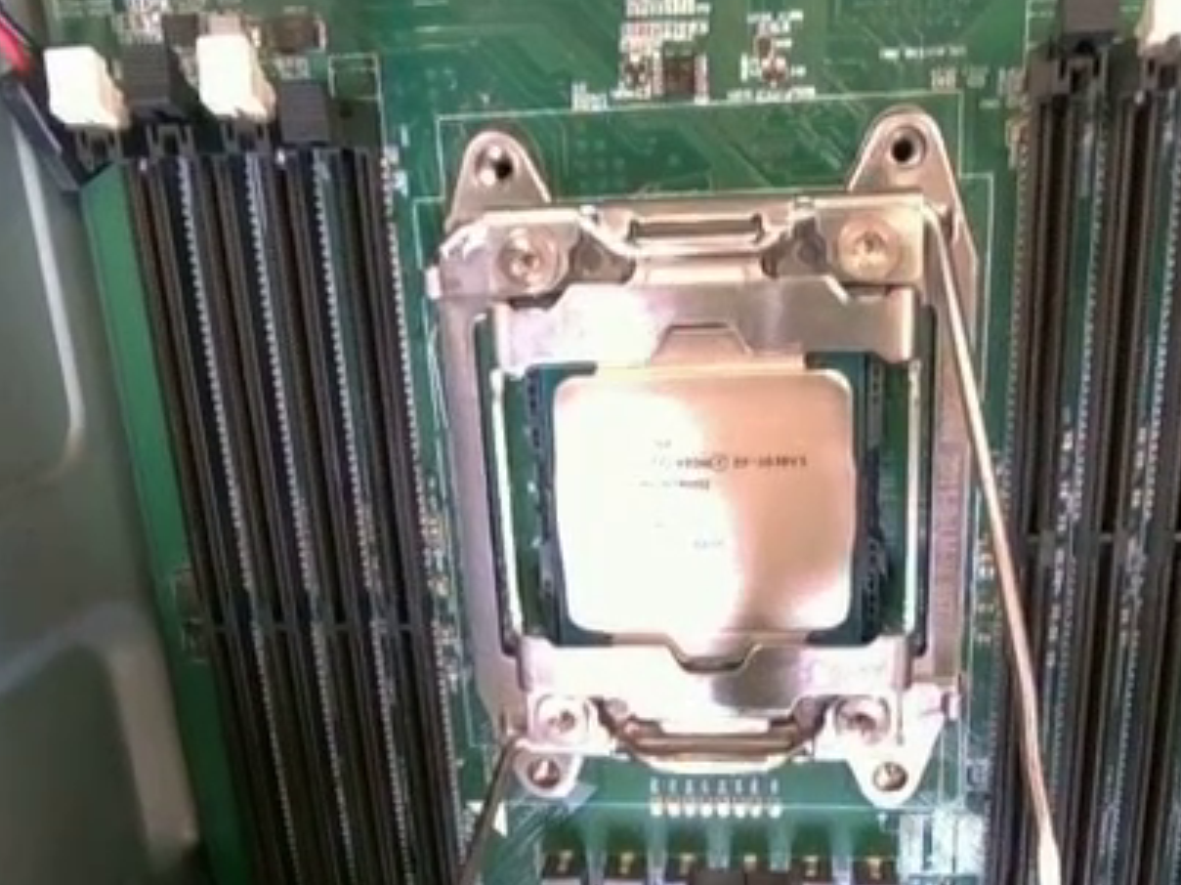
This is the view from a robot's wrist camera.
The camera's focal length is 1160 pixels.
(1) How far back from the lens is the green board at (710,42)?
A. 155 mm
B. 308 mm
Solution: A
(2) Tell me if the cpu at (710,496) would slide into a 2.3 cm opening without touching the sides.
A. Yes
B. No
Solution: B
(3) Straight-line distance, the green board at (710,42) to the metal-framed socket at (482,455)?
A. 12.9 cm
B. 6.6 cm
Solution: B
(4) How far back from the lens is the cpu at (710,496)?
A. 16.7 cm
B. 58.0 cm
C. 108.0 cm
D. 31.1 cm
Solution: A
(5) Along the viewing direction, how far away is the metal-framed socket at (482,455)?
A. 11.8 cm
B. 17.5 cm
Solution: B
